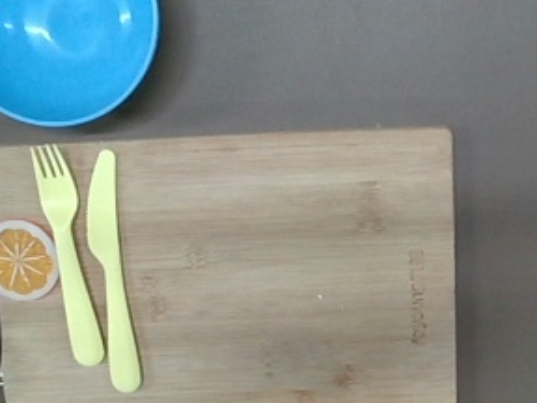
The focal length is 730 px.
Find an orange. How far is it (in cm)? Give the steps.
Pixel: (19, 262)
Endpoints: (18, 221), (18, 299)
Apparent size = 299 − 221 = 78 px
True size ≈ 5.5 cm
Distance = focal length × true size ÷ apparent size = 730 × 5.5 ÷ 78 = 51.5 cm
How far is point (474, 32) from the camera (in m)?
0.49
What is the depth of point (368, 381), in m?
0.52
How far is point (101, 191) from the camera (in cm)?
49.1
